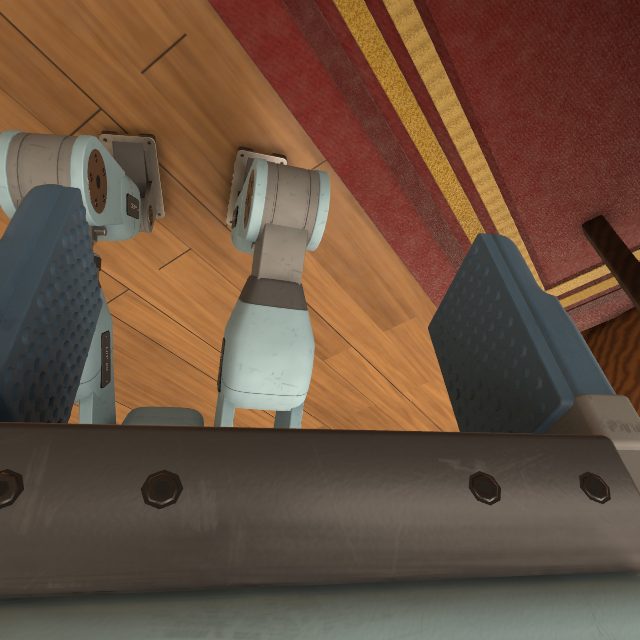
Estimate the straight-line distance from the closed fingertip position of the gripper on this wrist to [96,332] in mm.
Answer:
655

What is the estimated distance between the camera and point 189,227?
134.9cm

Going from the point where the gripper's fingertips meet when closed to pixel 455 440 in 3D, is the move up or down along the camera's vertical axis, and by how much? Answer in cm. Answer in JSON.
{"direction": "down", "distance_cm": 3.1}

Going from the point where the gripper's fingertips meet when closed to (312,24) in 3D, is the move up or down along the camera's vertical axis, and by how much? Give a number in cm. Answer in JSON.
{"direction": "up", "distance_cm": 57.6}

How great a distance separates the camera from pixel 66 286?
10.2 cm

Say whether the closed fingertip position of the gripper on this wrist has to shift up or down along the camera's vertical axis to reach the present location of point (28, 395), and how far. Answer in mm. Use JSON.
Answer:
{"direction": "down", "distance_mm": 27}

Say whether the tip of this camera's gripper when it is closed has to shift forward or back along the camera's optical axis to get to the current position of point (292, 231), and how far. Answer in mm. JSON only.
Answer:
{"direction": "forward", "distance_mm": 619}

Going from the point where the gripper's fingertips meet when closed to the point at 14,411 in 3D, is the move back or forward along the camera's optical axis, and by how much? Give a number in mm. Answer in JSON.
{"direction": "back", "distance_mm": 51}

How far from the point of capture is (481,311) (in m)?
0.12

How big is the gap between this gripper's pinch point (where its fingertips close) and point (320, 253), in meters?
1.34

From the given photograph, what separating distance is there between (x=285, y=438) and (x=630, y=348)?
6.314 ft

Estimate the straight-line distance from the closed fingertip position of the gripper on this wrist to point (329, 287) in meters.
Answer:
1.44

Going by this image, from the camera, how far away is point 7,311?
3.20 inches

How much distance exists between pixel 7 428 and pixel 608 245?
1537 millimetres

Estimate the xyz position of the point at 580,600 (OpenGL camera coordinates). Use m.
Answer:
(0.032, -0.035, -0.060)

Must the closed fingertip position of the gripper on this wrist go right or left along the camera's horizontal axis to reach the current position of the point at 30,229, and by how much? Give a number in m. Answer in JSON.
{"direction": "left", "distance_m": 0.046}

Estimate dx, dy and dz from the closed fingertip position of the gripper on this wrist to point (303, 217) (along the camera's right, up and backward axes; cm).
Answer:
(-1.6, 14.2, -61.1)

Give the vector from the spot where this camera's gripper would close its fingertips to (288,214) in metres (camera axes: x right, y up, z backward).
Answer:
(-0.038, 0.145, -0.605)

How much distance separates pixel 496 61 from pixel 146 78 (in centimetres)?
75.7

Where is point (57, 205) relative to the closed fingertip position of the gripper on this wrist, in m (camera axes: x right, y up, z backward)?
(-0.045, 0.010, 0.029)
